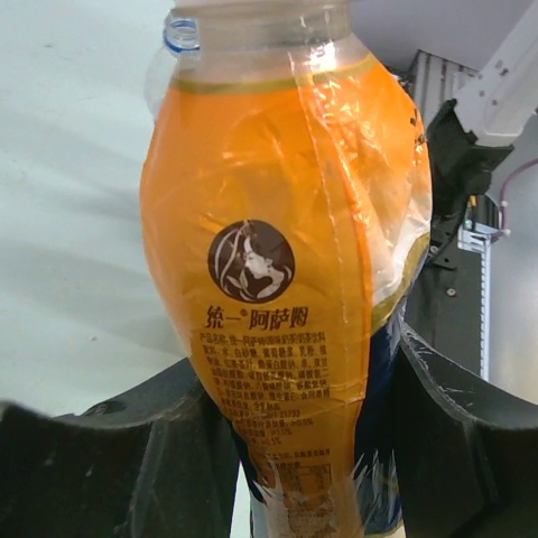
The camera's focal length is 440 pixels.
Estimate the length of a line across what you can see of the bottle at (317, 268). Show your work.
True size ≈ 5.2 cm
Edge pixels: (150, 268), (418, 268)
Apparent size = 418 − 150 = 268 px
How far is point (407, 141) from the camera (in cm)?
8.3
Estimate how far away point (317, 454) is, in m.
0.096
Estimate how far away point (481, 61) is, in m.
0.731
